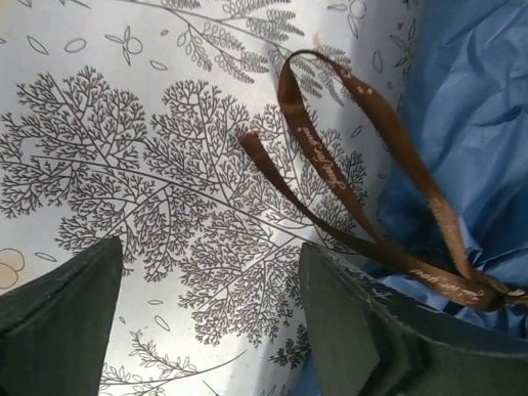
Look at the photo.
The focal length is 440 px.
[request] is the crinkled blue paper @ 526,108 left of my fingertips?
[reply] no
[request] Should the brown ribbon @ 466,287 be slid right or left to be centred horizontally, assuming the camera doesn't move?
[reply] left
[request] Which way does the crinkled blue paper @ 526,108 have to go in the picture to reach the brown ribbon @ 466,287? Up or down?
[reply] down
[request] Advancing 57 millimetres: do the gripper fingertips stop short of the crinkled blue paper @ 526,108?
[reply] no
